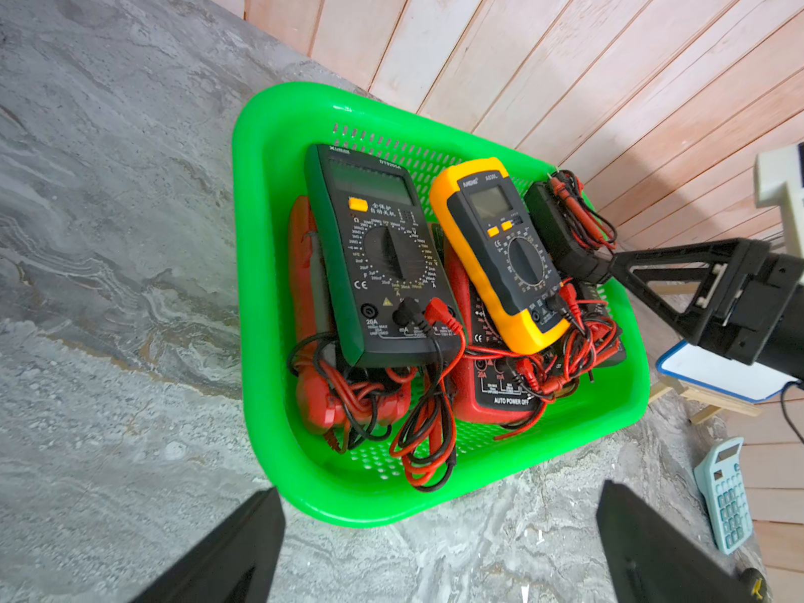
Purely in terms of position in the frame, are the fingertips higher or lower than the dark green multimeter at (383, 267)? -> Lower
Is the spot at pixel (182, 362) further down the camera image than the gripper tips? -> No
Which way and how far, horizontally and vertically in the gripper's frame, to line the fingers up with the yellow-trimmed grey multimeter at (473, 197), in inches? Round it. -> Right 1 inch and up 2 inches
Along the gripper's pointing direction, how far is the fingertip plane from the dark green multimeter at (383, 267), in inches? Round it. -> About 5 inches
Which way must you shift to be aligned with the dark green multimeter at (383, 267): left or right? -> Left
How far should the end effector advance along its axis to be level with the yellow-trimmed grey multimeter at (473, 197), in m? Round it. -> About 0.19 metres
